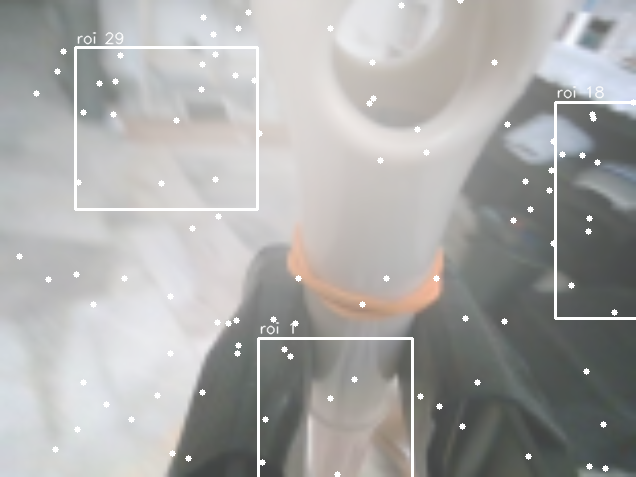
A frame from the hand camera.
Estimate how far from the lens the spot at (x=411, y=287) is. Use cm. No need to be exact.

6 cm

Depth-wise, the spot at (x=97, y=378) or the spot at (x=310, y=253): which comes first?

the spot at (x=310, y=253)

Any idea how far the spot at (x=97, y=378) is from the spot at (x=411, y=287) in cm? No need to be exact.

101 cm

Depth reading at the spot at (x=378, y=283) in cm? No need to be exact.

6 cm

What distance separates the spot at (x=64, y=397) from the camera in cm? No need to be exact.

84 cm

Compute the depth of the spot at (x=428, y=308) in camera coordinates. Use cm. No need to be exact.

8 cm

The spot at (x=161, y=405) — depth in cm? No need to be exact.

86 cm

